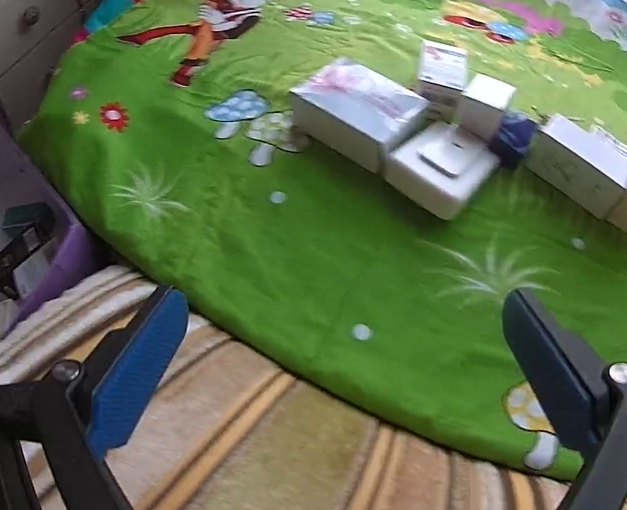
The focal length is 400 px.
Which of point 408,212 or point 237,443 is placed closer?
point 237,443

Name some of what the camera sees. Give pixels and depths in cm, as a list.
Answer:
- green cartoon sheet [315, 238]: 26.6 cm
- striped blanket [276, 470]: 15.7 cm

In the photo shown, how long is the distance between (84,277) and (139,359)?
0.239 m

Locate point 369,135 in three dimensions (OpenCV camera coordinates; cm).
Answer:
(3.9, -8.2, 26.3)

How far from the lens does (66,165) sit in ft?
0.939

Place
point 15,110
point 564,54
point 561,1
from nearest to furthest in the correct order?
point 564,54 < point 561,1 < point 15,110

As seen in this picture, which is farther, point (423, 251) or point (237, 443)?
point (423, 251)

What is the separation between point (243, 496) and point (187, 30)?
437 millimetres

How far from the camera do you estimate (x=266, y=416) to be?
0.605 ft

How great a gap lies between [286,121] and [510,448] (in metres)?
0.294

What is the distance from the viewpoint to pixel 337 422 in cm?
19.8

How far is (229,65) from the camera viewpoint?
0.357m

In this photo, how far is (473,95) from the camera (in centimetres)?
26.8

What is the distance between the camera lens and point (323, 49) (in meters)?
0.369

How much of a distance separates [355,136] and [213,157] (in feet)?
0.373

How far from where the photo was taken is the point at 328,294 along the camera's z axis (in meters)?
0.249

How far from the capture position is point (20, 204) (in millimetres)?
412

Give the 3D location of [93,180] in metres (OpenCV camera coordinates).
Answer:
(-0.179, -0.051, 0.282)
